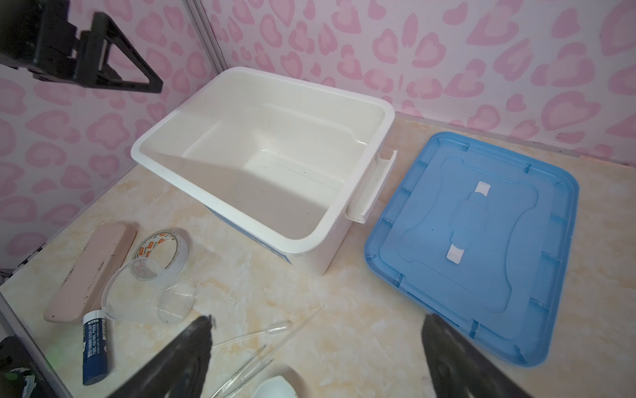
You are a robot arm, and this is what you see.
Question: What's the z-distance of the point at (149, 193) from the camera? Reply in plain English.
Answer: The point at (149, 193) has a depth from the camera of 512 mm.

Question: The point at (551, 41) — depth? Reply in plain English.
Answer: Measured from the camera, the point at (551, 41) is 365 mm away.

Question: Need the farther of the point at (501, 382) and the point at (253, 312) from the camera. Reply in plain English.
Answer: In this photo, of the point at (501, 382) and the point at (253, 312), the more distant one is the point at (253, 312).

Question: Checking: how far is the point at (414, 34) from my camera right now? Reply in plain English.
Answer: Along the camera's viewing axis, the point at (414, 34) is 447 mm out.

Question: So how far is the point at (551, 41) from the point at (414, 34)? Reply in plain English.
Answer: As the crow flies, the point at (551, 41) to the point at (414, 34) is 213 mm.

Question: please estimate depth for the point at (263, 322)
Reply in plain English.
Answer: The image puts the point at (263, 322) at a depth of 339 mm.

